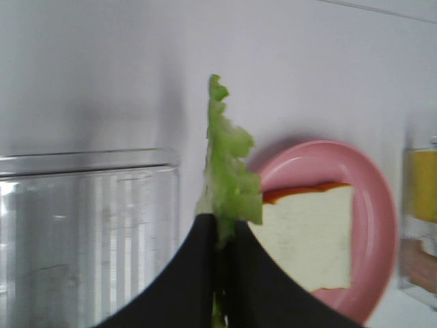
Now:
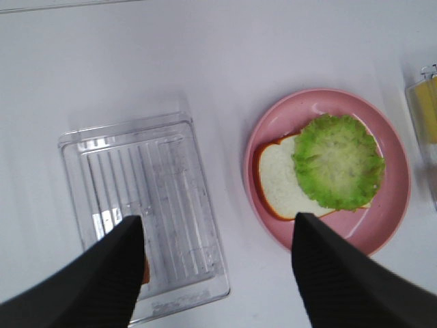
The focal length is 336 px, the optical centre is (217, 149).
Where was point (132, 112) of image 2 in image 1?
[84, 128]
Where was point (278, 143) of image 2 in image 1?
[273, 202]
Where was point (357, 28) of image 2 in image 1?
[370, 73]
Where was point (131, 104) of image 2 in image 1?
[84, 116]
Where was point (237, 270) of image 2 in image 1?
out of view
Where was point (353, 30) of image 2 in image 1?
[366, 75]
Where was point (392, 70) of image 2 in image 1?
[393, 128]
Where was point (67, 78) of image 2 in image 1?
out of view
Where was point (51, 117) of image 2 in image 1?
out of view
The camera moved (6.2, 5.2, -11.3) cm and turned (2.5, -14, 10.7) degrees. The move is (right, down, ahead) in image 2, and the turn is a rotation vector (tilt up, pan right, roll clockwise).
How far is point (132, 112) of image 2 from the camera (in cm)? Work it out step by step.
In image 1: (84, 128)
Lens distortion: small
Without the rotation = (84, 128) rotated by (-2.5, 14, -10.7) degrees = (172, 160)
Disparity in y = 160 - 112 = 48 px
Pixels from centre = 160 - 149 = 11 px
Depth = (focal length * move down - pixels from centre * move ahead) / disparity = (336 * 5.2 - 11 * (-11.3)) / 48 = (1747.2 - (-124.3)) / 48 = 1871.5 / 48 = 39.0 cm
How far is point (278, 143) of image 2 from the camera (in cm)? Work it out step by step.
In image 1: (273, 202)
Lens distortion: small
Without the rotation = (273, 202) rotated by (-2.5, 14, -10.7) degrees = (375, 201)
Disparity in x = 375 - 278 = 97 px
Pixels from centre = 375 - 217 = 158 px
Depth = (focal length * move right - pixels from centre * move ahead) / disparity = (336 * 6.2 - 158 * (-11.3)) / 97 = (2083.2 - (-1785.4)) / 97 = 3868.6 / 97 = 39.9 cm
